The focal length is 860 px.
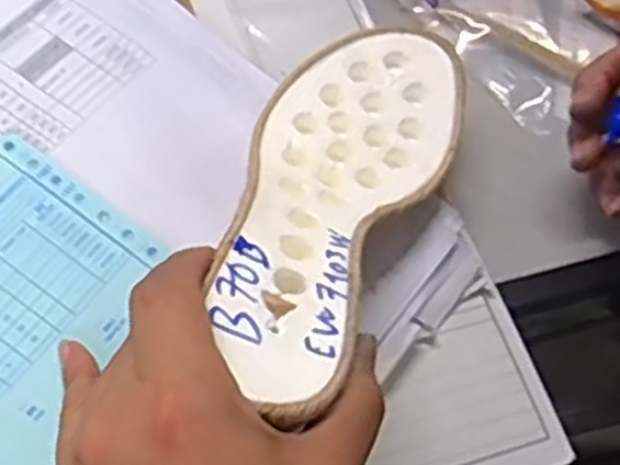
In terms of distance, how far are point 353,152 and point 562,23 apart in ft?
0.645

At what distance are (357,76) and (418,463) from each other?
179mm

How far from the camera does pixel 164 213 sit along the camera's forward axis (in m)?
0.360

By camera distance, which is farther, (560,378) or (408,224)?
(560,378)

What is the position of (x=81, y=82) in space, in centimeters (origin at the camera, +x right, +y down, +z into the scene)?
(-10.3, -6.7, 38.5)

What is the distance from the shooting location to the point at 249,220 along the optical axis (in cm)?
31.7

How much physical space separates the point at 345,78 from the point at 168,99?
83mm

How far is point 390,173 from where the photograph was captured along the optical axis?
382 millimetres

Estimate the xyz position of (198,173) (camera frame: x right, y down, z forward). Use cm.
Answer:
(-4.9, -2.6, 37.4)

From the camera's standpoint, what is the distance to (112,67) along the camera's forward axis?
394 mm

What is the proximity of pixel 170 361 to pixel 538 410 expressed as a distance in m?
0.197

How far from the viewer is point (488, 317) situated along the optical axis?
0.393 m

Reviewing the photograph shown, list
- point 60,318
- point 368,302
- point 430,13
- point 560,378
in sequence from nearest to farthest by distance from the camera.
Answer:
point 60,318, point 368,302, point 430,13, point 560,378

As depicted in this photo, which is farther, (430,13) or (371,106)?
(430,13)

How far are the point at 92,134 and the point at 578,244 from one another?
0.776 ft

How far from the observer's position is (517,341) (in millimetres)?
390

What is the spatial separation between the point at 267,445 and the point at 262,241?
87mm

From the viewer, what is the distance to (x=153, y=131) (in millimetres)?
381

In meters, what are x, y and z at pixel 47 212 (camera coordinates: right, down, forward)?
(-0.107, -0.008, 0.349)

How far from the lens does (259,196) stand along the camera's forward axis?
0.335m

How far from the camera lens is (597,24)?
502mm

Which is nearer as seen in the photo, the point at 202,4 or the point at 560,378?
the point at 202,4

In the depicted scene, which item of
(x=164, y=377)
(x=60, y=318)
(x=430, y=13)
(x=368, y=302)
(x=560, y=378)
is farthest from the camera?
(x=560, y=378)
